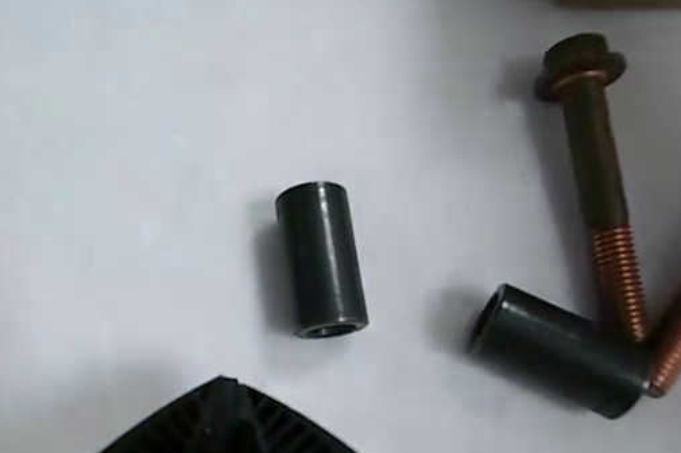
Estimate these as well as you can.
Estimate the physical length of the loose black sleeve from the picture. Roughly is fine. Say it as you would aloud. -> Four centimetres.
